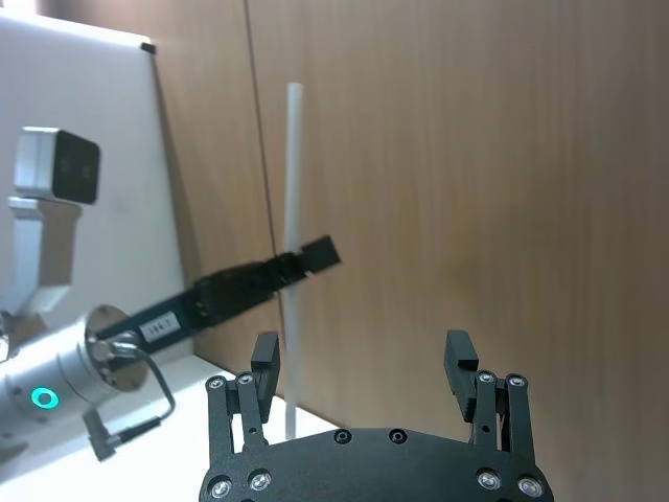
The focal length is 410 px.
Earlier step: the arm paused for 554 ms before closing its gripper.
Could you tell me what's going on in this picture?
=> A silver and black robot arm on the left holds a long white rod upright in front of a wooden wall, while an open black gripper is seen at the bottom.
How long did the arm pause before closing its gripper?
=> 554 ms
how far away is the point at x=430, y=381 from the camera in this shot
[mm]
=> roughly 477mm
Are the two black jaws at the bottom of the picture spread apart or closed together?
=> spread apart
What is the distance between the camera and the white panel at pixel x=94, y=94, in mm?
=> roughly 759mm
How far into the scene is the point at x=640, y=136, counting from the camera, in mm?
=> roughly 294mm
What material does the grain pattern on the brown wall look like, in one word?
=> wood
